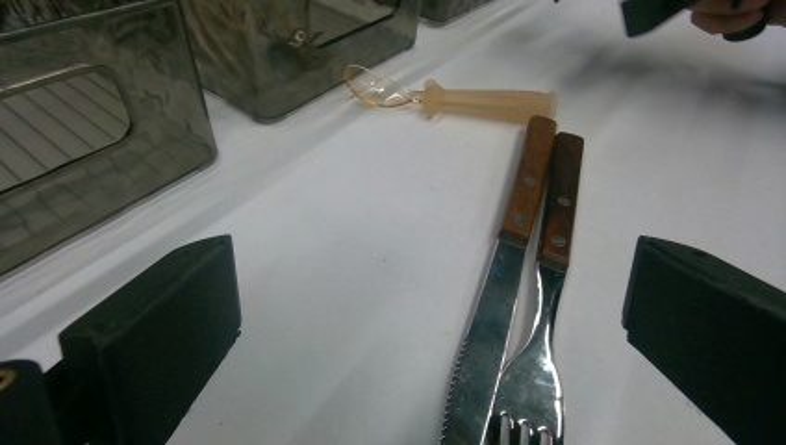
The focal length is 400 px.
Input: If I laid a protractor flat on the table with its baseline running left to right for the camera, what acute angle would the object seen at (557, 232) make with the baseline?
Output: 69 deg.
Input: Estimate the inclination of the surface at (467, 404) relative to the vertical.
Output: 89 deg.
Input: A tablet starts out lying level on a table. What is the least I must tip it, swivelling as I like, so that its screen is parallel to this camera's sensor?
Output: 42 deg.
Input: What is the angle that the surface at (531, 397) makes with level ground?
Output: 7 deg.
